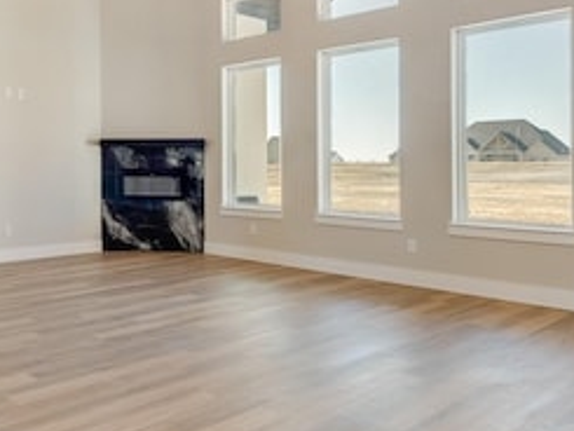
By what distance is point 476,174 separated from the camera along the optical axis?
6.16 m

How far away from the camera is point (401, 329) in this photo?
4.65 meters

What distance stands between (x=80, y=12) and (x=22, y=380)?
5759 mm

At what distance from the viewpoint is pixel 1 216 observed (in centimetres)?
660

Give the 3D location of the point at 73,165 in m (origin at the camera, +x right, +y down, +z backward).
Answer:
(-2.68, -0.63, -7.45)

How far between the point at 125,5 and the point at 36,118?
6.67 ft

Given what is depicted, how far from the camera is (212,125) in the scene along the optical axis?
770 cm

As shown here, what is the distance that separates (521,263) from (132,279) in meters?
3.29

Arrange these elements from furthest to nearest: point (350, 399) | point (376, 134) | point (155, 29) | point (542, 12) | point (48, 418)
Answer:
point (155, 29) → point (376, 134) → point (542, 12) → point (350, 399) → point (48, 418)

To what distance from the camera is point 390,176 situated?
21.7 feet

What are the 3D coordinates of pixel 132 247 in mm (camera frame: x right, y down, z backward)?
(-2003, 409, -7835)

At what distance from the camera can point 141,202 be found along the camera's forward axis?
308 inches

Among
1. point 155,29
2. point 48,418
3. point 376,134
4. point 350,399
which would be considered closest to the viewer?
point 48,418

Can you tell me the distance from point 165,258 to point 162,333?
3267mm

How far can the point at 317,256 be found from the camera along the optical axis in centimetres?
697

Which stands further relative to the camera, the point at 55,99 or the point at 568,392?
the point at 55,99

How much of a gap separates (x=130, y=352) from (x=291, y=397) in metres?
1.04

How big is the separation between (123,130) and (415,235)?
150 inches

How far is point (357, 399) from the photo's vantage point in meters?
3.22

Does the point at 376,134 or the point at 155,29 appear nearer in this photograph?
the point at 376,134

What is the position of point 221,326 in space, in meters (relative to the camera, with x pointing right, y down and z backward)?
(-0.48, 0.75, -4.36)

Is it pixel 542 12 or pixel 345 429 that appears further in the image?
pixel 542 12

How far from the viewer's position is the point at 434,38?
20.2 ft
